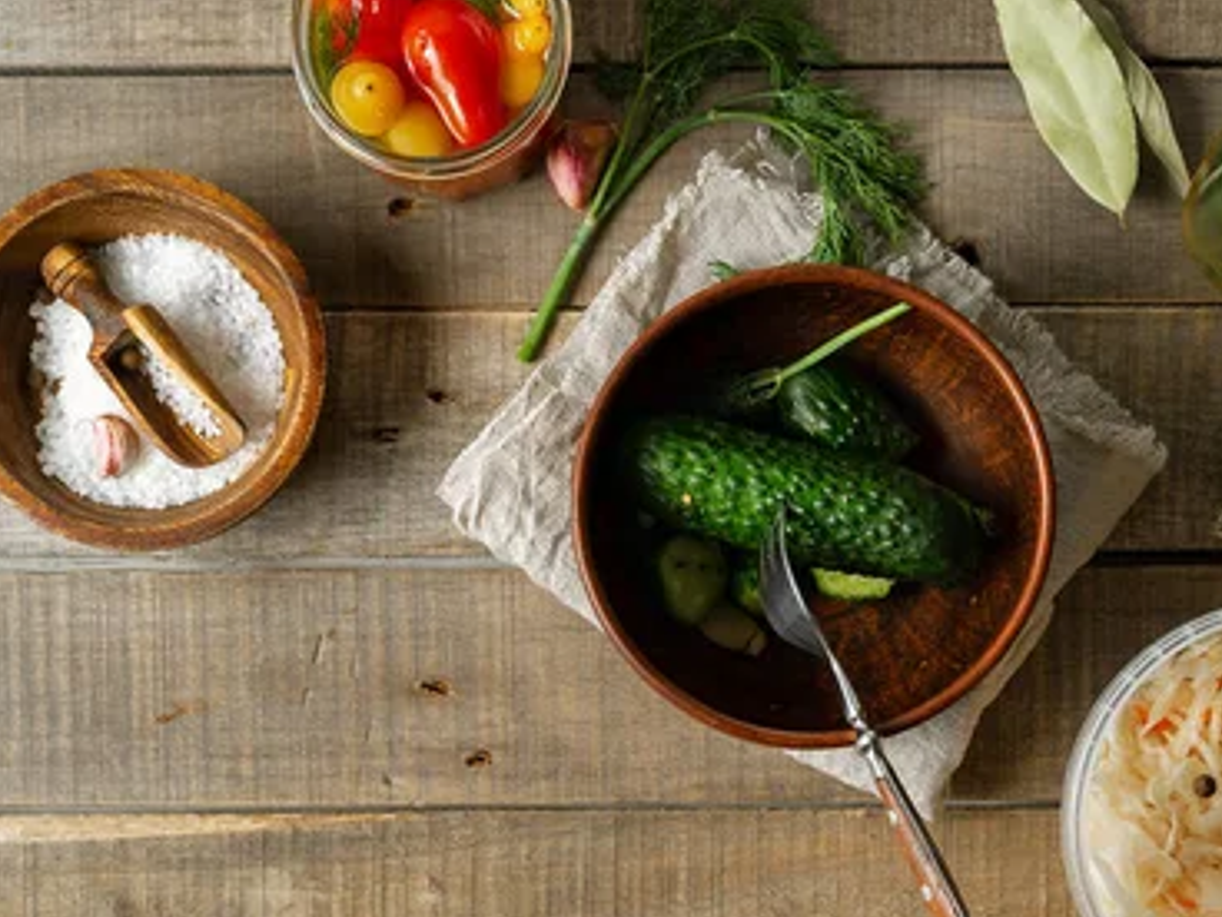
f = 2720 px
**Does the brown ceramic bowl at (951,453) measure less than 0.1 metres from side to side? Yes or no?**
No

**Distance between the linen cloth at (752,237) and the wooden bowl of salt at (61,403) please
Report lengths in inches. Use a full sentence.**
A string stretched from the linen cloth at (752,237) to the wooden bowl of salt at (61,403) would measure 11.3 inches.

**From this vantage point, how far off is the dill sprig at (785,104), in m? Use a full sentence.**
From the viewpoint of this photo, the dill sprig at (785,104) is 1.103 metres away.

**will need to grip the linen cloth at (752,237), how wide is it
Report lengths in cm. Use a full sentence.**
The span of the linen cloth at (752,237) from edge to edge is 24.4 centimetres.

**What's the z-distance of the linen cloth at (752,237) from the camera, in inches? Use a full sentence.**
The camera sees the linen cloth at (752,237) at a depth of 43.3 inches.

